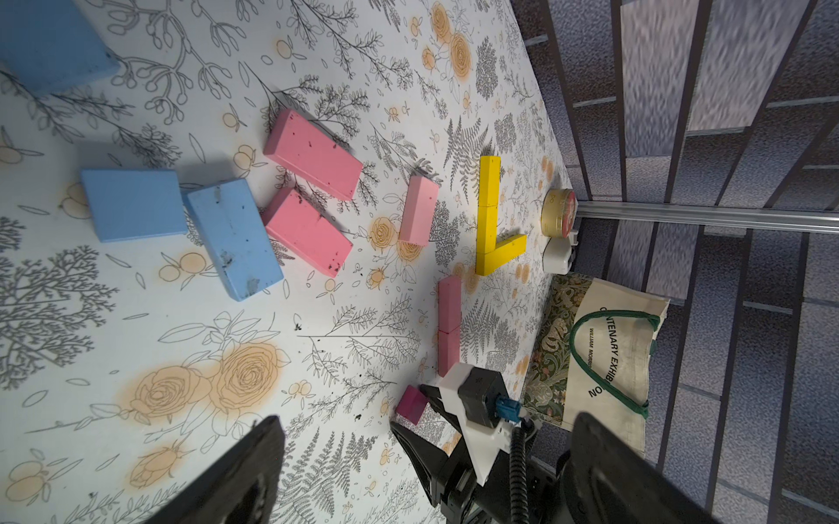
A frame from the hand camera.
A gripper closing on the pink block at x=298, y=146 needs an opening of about 3.0 cm.
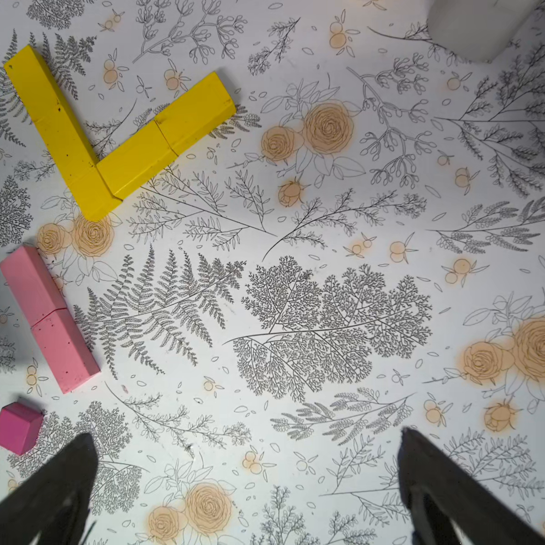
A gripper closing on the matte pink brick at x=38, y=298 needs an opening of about 3.5 cm.
